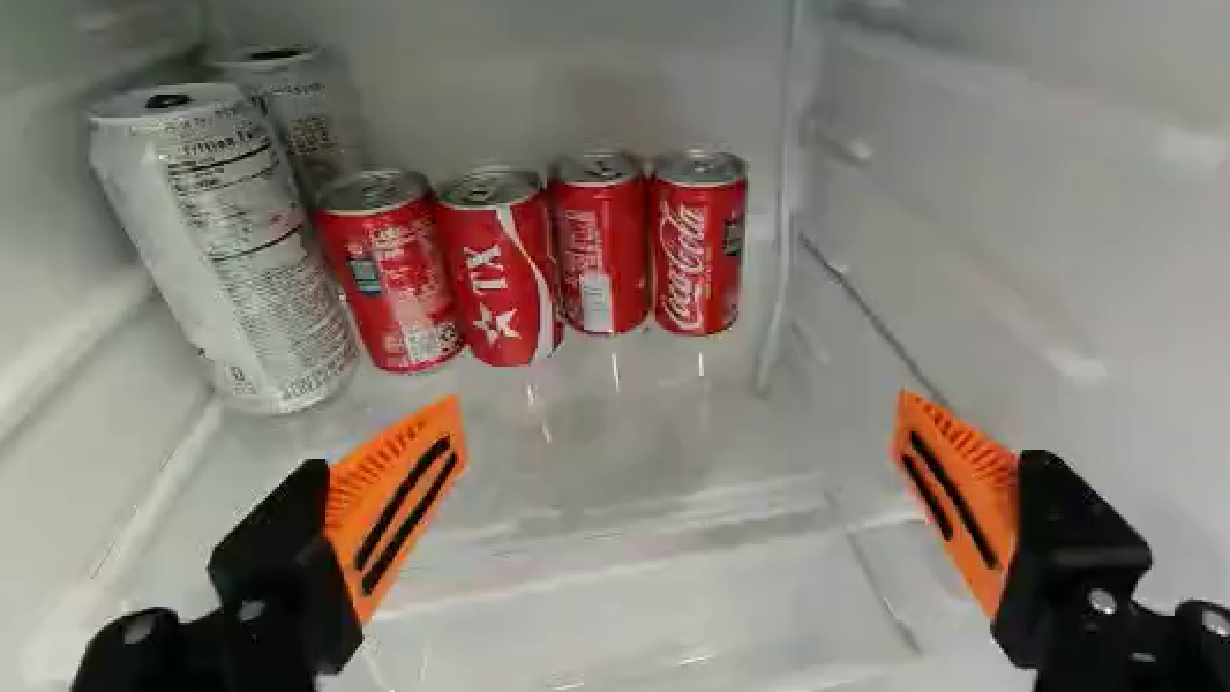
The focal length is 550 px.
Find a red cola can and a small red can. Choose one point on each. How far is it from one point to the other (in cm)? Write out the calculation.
Red cola can: pixel (490, 208), depth: about 26.8 cm
Small red can: pixel (695, 194), depth: about 29.6 cm
Offset across the image: about 10.2 cm
Depth offset = 29.6 - 26.8 = 2.8 cm
Total distance = sqrt(offset across the image^2 + depth offset^2) = sqrt(10.2^2 + 2.8^2) = 10.6 cm
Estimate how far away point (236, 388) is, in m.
0.271
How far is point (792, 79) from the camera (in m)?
0.402
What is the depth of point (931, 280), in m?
0.300
